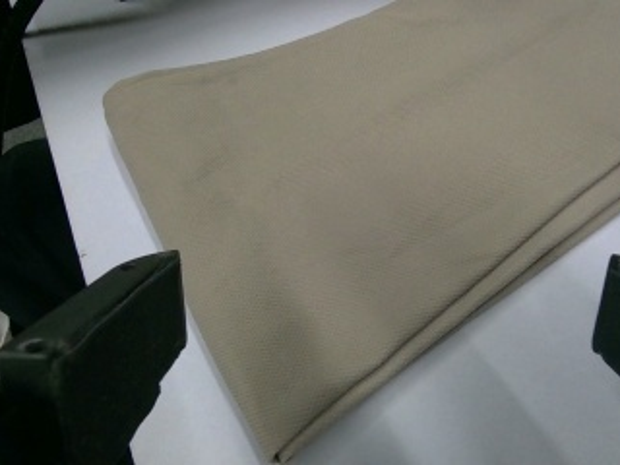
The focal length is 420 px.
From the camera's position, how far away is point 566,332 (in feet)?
0.391

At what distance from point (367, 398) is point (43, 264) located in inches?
9.79

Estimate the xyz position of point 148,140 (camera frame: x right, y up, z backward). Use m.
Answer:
(-0.075, 0.043, -0.204)

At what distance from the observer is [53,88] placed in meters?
0.264

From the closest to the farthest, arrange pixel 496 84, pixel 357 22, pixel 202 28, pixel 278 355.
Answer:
pixel 278 355
pixel 496 84
pixel 357 22
pixel 202 28

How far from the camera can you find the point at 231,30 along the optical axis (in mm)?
263

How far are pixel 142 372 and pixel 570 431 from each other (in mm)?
106

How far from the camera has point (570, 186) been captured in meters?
0.145

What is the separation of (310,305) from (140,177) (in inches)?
4.02

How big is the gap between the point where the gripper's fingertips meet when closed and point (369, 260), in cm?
3.4

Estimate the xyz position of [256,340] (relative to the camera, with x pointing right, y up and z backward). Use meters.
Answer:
(-0.017, -0.035, -0.137)

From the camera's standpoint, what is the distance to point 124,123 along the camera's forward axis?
0.212 m

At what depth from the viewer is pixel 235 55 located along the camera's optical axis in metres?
0.246

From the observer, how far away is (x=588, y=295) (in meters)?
0.124

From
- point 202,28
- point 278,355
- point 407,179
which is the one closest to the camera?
point 278,355

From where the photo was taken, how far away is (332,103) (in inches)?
7.72

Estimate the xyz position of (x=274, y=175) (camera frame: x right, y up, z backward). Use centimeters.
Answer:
(-1.4, 2.4, -17.7)

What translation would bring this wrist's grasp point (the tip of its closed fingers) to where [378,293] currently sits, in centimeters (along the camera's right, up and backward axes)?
(0.4, -1.2, -2.6)

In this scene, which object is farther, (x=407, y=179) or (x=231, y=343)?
(x=407, y=179)

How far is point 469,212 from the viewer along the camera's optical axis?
147mm

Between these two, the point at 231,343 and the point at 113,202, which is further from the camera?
the point at 113,202

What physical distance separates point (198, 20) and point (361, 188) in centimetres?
19.0

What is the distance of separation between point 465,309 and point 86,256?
150 mm

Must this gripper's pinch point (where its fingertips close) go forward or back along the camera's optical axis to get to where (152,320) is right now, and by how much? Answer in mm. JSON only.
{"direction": "back", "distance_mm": 35}

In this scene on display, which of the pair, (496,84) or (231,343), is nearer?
(231,343)

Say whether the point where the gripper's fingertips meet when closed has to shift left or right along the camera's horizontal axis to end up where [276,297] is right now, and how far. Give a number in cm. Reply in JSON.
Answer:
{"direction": "left", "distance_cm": 3.0}

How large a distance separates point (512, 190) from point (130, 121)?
0.178 metres
